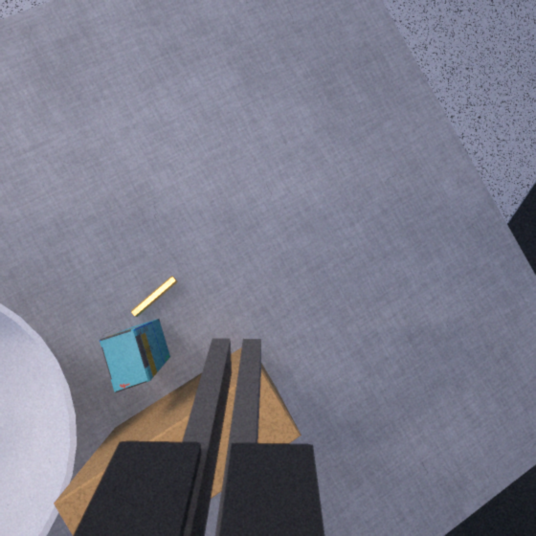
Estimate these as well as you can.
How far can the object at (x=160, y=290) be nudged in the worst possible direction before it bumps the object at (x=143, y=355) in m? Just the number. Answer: 0.005
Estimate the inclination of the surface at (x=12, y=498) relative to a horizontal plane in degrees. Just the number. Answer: 34
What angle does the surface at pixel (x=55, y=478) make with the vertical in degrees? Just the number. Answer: 38
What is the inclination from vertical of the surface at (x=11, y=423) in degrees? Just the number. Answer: 90
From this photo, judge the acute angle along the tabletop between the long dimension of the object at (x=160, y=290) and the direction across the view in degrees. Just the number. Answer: 42
